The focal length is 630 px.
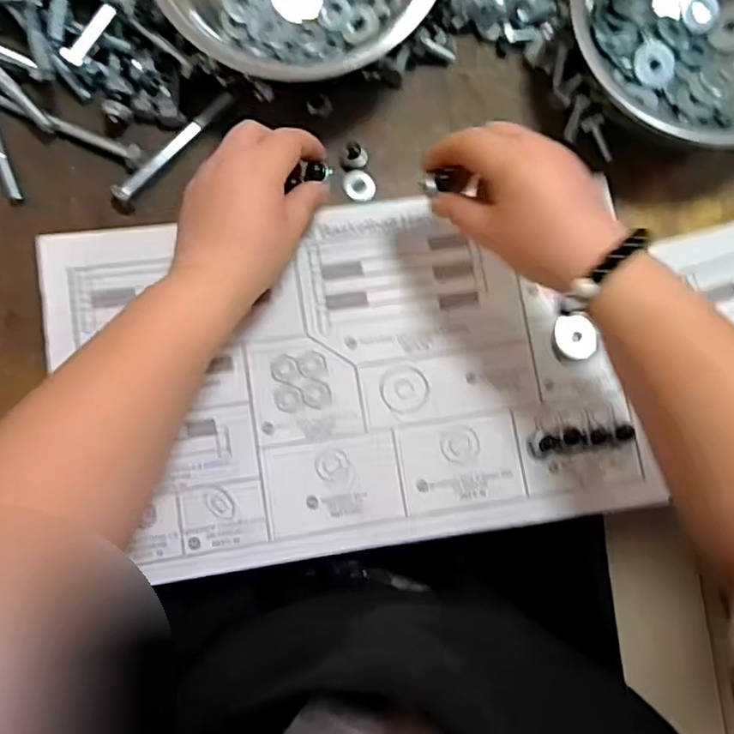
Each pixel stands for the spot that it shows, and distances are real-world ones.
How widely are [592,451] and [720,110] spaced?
0.852ft

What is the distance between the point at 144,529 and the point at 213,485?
0.048 m

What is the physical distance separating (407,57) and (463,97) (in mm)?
48

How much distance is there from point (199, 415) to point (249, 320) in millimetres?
69

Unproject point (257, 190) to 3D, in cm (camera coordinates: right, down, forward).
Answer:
(-6.0, -9.6, 34.3)

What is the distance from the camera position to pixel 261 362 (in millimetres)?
406

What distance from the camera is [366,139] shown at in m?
0.446

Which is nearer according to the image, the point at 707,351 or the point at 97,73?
the point at 707,351

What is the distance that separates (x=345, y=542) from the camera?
1.302ft

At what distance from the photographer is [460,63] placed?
450 millimetres

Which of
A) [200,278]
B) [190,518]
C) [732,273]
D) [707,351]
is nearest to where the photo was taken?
[707,351]

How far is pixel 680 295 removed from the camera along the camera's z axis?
0.293 metres

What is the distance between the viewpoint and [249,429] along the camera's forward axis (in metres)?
0.399

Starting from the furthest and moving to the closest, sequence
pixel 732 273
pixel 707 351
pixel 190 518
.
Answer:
1. pixel 732 273
2. pixel 190 518
3. pixel 707 351

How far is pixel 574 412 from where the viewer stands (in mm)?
415

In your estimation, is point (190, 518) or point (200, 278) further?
point (190, 518)

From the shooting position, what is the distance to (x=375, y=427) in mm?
407

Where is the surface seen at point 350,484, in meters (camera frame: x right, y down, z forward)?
(-0.011, 0.075, 0.401)

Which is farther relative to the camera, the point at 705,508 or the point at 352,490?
the point at 352,490

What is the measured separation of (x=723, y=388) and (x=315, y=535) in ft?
0.795

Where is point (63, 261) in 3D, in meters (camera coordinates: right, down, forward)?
(-0.192, -0.067, 0.399)

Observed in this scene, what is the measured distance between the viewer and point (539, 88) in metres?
0.454
